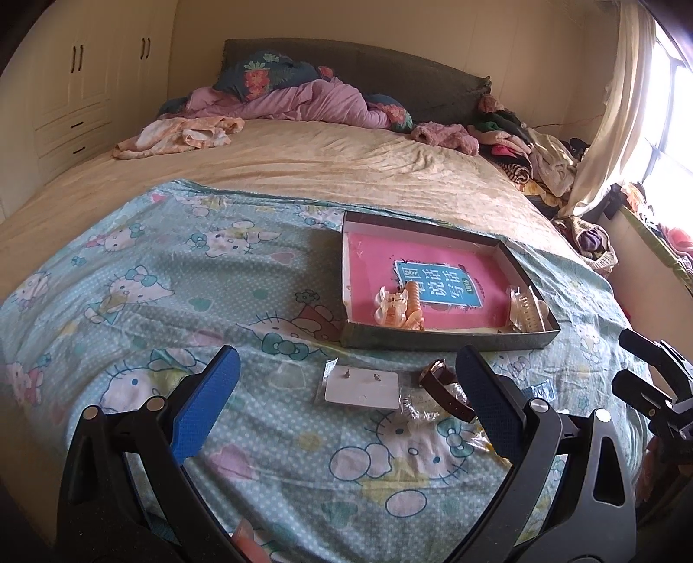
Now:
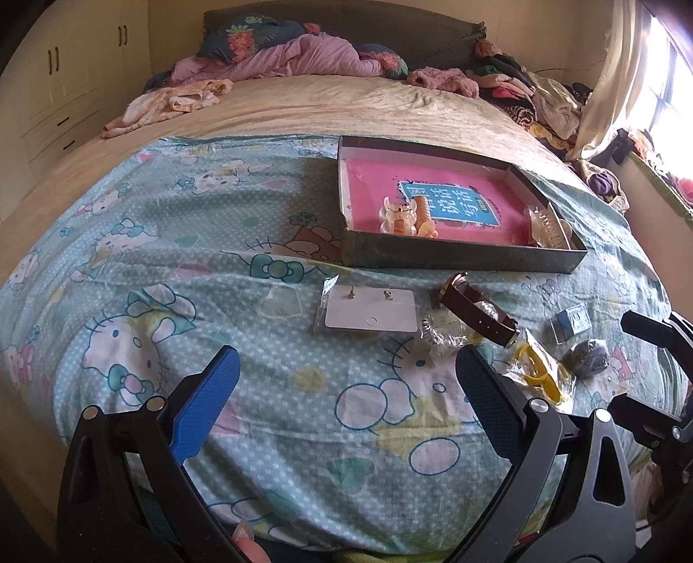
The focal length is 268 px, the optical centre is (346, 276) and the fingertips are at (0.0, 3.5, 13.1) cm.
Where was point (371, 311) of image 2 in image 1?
[362, 390]
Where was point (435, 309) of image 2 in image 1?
[415, 388]
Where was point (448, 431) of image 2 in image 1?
[418, 485]
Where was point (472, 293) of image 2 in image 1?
[448, 376]
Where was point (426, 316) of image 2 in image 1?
[407, 395]
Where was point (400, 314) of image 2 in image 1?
[386, 394]
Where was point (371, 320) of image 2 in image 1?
[362, 398]
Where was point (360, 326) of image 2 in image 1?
[352, 402]
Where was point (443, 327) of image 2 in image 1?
[420, 404]
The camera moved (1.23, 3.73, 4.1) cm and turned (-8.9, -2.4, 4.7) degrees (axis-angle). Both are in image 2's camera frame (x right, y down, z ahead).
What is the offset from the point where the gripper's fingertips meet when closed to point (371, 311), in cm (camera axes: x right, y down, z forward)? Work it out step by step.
Match in image 1: (362, 390)
Lens distortion: too large to triangulate
Depth ≈ 18.6 cm
Right of the camera = (x − centre x) × depth / focal length = (371 − 346) × 18.6 / 268 = 1.7 cm
Down from the camera = (y − centre y) × depth / focal length = (311 − 276) × 18.6 / 268 = 2.4 cm
Offset = (right, down, depth) − fingertips = (1.7, 2.4, 18.6) − (0.0, 3.5, 13.1) = (1.7, -1.1, 5.5) cm
Between the fingers? no
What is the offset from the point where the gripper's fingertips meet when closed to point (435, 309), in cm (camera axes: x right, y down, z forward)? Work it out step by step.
Match in image 1: (415, 388)
Lens distortion: too large to triangulate
Depth ≈ 19.3 cm
Right of the camera ≈ 6.8 cm
Down from the camera ≈ 2.5 cm
Offset = (right, down, depth) − fingertips = (6.8, 2.5, 19.3) − (0.0, 3.5, 13.1) = (6.8, -1.0, 6.2) cm
Between the fingers? no
